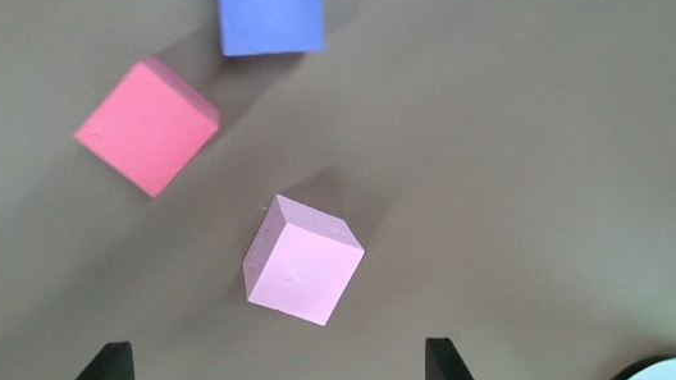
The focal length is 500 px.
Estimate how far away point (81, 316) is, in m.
0.380
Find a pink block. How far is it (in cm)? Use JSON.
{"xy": [154, 122], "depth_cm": 29.3}
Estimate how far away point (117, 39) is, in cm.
32.9
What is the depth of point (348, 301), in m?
0.416
